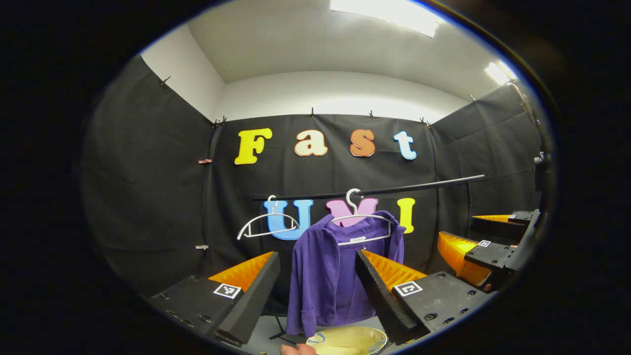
Between pixel [282, 232] and pixel [301, 134], the greater distance from the camera belongs to pixel [301, 134].
Checking pixel [212, 163] against pixel [346, 76], the one with less depth is pixel [212, 163].
The camera is separated from pixel [265, 190] by 105.3 cm.
From pixel [212, 163] to pixel [282, 232] it is 83.6 cm.
Pixel [226, 224] appears at a camera distance of 97.9 cm.
The camera sees pixel [340, 293] at a depth of 42.4 cm.
